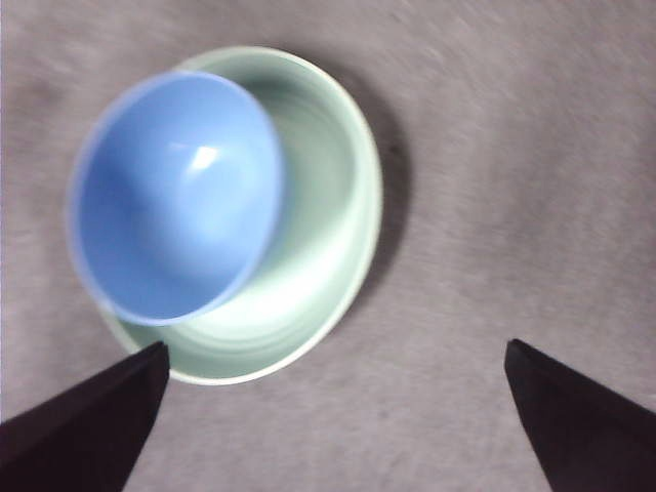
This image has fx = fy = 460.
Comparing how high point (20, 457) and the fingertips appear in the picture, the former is lower.
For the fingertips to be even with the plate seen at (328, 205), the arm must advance 6.6 inches.
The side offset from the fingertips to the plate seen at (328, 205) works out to 0.2 inches to the left.
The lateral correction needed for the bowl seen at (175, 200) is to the left.
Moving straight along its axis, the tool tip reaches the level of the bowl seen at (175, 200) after 7.7 inches.
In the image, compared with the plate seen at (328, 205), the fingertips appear lower.
